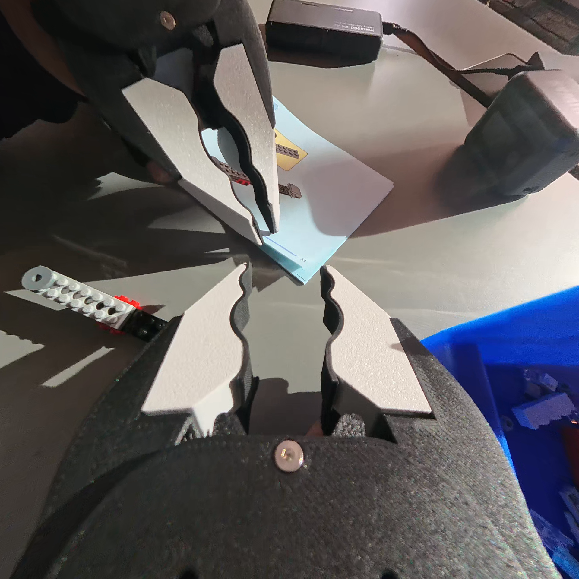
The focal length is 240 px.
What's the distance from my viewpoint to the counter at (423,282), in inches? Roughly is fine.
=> Roughly 7 inches from the viewpoint.
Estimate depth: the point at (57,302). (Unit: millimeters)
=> Its depth is about 145 millimeters.
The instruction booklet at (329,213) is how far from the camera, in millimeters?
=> The depth is 200 millimeters.
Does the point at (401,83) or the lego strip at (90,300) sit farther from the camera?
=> Farther: the point at (401,83)
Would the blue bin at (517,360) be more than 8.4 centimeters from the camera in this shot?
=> yes
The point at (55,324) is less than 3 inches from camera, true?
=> no
